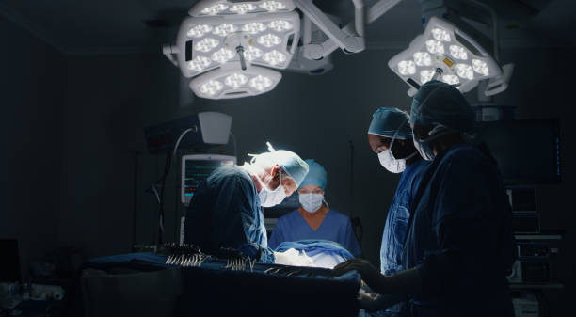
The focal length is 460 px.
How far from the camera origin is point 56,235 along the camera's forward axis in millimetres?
4363

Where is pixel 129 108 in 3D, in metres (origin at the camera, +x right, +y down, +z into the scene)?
(-1.52, -0.48, 4.43)

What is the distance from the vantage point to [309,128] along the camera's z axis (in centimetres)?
427

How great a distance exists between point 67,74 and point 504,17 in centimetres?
396

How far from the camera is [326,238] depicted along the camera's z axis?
134 inches

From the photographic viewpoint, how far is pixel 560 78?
412 cm

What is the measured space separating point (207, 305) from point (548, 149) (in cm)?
294

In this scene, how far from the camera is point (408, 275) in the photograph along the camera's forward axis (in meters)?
1.24

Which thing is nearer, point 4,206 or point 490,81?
point 490,81

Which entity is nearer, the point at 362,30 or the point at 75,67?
the point at 362,30

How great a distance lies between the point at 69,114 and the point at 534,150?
13.4 ft

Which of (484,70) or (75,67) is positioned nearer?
(484,70)

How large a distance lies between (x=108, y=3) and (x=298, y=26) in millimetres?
1997

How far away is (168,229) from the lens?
4.27 meters

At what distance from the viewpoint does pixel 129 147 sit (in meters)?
4.40

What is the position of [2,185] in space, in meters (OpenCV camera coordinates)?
(-2.22, 0.21, 3.58)

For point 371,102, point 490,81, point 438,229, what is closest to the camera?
point 438,229

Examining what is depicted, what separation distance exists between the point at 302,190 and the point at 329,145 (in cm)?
88

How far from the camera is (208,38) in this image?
2.13 metres

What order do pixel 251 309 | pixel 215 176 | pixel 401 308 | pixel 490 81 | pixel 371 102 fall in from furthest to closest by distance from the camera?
pixel 371 102 > pixel 490 81 > pixel 215 176 > pixel 401 308 > pixel 251 309

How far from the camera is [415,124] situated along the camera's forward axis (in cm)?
156

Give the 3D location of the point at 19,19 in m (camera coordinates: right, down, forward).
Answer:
(-2.15, -1.12, 3.70)

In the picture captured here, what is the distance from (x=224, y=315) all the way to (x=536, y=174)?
9.46 ft
